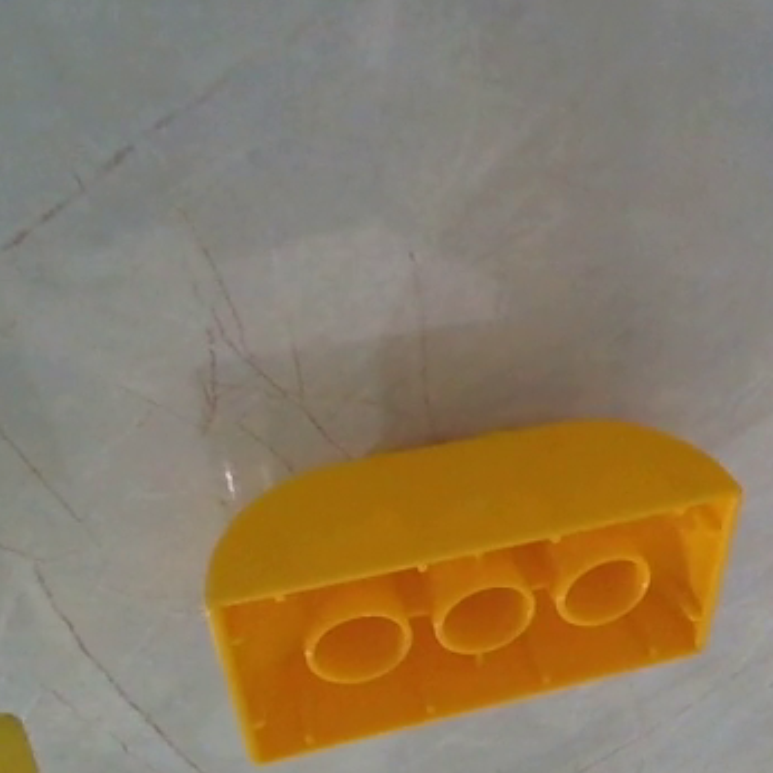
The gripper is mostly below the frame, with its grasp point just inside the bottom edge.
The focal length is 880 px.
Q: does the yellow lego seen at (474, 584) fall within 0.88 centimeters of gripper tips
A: nope
